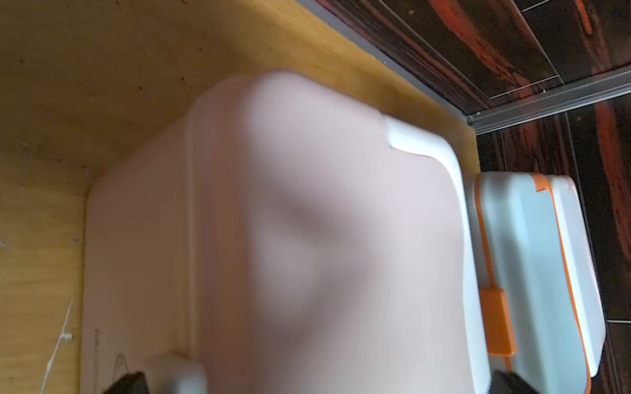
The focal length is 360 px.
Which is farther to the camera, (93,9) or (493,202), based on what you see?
(493,202)

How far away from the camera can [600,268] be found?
0.597 metres

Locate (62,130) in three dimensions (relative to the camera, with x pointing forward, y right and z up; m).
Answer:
(0.201, -0.141, 0.035)

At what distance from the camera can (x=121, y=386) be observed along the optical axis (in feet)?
0.292

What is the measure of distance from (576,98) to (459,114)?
0.603 feet

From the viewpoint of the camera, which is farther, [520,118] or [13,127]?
[520,118]

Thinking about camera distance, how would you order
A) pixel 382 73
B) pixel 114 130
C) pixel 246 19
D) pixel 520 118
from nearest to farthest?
pixel 114 130 → pixel 246 19 → pixel 382 73 → pixel 520 118

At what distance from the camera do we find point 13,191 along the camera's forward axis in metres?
0.181

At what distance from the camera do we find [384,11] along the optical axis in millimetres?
423

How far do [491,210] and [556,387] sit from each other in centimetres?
13.0

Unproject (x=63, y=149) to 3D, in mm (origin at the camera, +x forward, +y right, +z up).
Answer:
(201, -139, 25)

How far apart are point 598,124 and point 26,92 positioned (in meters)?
0.765

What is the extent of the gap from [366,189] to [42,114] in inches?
7.06

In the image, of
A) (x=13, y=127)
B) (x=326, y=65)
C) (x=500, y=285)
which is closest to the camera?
(x=13, y=127)

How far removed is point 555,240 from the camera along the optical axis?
0.355m

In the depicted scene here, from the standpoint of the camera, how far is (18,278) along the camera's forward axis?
178 mm

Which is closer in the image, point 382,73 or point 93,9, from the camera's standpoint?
point 93,9

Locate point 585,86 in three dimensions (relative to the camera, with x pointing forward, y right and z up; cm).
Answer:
(61.4, 45.4, 17.6)

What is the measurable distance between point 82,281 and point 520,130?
74.0cm

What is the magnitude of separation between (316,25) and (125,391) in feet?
1.250

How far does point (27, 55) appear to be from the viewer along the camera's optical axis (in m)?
0.194

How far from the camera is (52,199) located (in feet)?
0.633

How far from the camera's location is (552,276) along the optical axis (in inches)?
12.70
